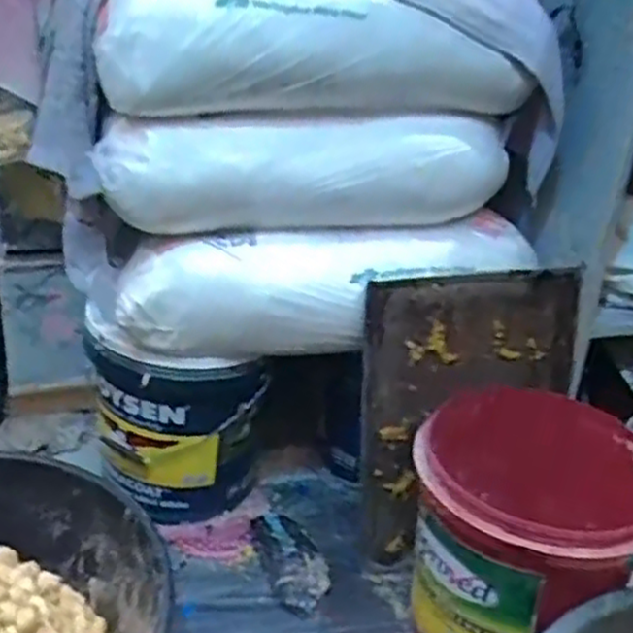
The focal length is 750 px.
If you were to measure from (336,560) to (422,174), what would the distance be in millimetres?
583

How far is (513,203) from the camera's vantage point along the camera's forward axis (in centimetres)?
114.2

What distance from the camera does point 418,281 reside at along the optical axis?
3.307 ft

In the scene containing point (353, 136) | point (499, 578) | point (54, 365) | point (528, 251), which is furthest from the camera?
point (54, 365)

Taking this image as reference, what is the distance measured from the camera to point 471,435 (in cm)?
102.9

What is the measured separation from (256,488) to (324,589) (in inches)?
10.37

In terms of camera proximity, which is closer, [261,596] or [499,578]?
[499,578]

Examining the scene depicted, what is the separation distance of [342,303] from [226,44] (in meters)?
0.36

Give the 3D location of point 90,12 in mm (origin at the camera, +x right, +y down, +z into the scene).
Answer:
(-271, -366, 890)

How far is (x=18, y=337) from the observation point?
4.309 feet

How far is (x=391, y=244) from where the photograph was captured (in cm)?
102.2

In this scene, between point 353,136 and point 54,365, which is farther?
point 54,365

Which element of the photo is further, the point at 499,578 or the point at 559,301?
the point at 559,301

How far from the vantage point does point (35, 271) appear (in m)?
1.27

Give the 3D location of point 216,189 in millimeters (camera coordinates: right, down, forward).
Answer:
(-125, -158, 930)

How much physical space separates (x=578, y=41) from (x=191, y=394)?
2.397 ft

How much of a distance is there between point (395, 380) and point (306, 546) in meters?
0.31

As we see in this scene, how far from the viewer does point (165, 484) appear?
112.7cm

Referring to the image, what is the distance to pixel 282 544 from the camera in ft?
3.73

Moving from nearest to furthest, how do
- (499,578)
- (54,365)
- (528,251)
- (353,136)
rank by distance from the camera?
(499,578), (353,136), (528,251), (54,365)

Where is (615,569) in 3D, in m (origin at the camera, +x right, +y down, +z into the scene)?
(0.309, 0.262, 0.794)

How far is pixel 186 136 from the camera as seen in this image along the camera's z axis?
88.2cm

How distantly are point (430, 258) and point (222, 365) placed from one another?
31.9 cm
